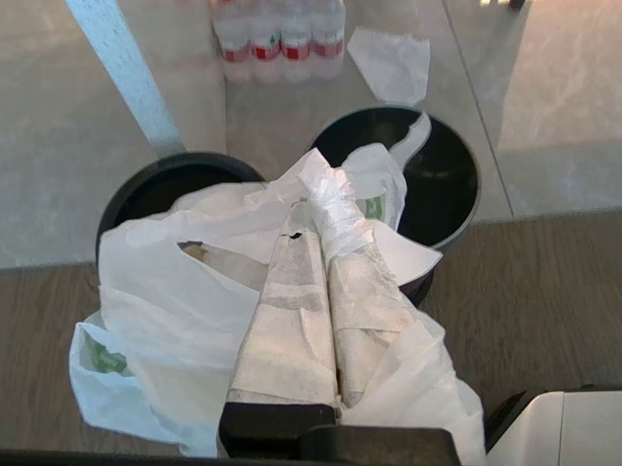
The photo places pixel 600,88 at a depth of 93.2 centimetres.
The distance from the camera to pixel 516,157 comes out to 87.0 centimetres.
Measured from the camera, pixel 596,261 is 78.5 centimetres away.
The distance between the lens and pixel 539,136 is 88.8 centimetres.
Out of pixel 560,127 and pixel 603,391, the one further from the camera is pixel 560,127.
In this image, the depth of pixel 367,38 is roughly 99.8 centimetres.
